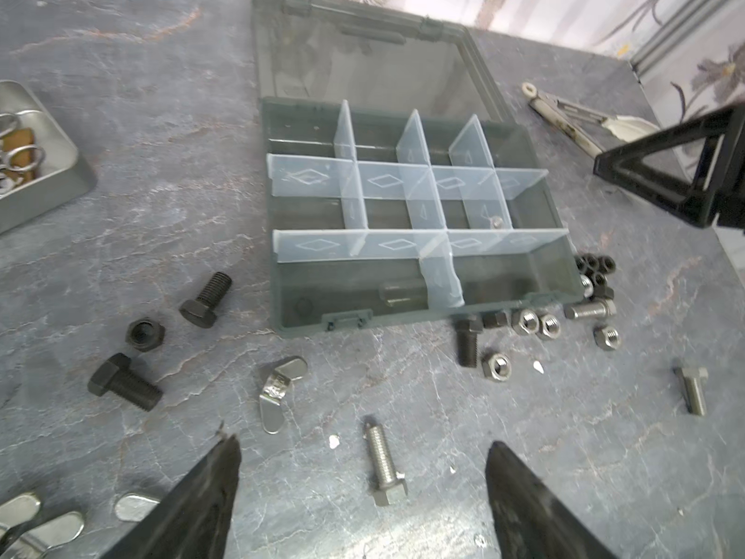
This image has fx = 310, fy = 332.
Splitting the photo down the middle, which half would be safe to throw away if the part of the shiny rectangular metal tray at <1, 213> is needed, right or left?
right

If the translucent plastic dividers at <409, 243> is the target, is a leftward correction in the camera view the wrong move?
yes

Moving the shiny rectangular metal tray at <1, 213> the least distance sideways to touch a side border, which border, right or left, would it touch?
left

